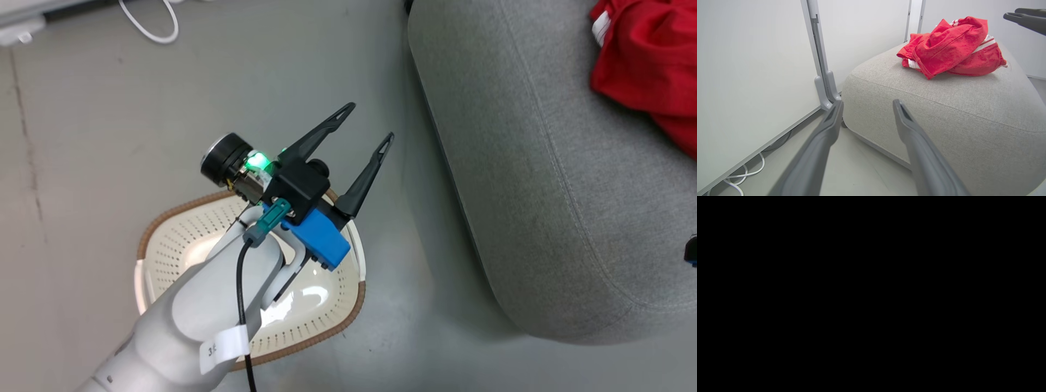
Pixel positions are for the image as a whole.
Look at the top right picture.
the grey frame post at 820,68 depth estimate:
642 mm.
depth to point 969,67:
314 mm.
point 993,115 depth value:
253 mm.
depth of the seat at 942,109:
292 mm.
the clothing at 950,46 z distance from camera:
289 mm.
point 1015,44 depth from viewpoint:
864 mm.
